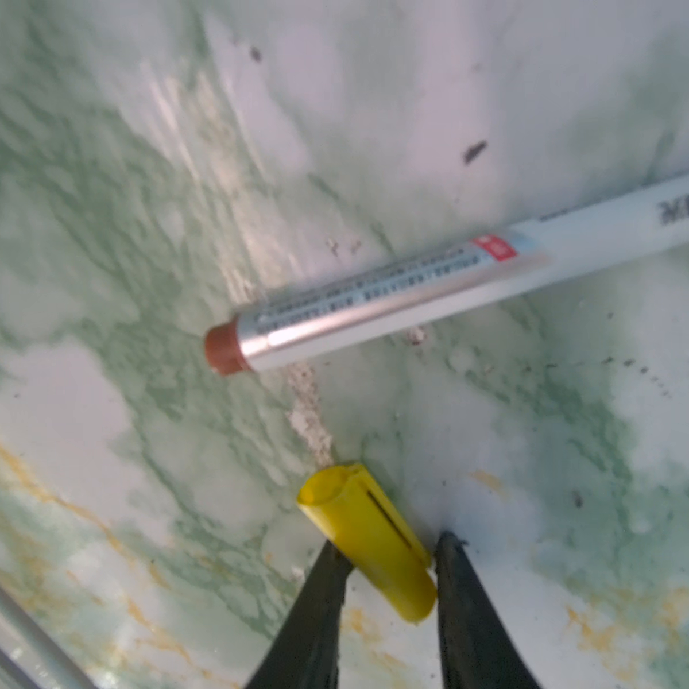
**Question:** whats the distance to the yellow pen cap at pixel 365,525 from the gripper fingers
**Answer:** 0.7 in away.

